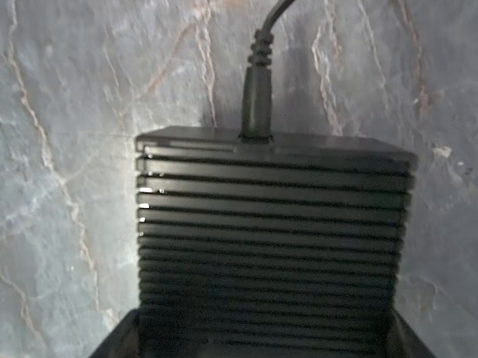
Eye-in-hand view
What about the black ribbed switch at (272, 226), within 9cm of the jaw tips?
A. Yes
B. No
A
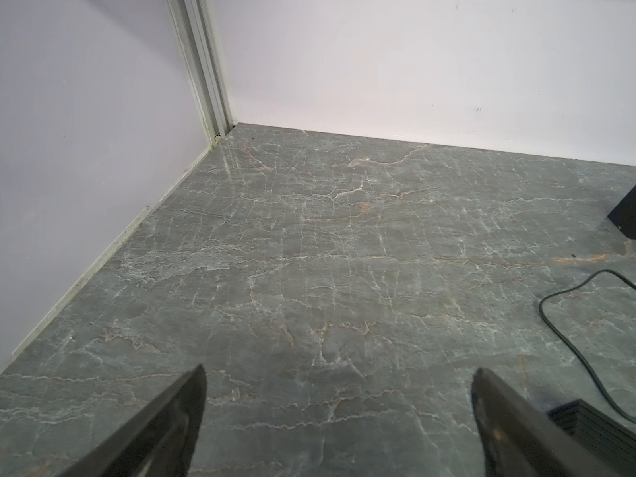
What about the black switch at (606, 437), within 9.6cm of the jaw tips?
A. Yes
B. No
B
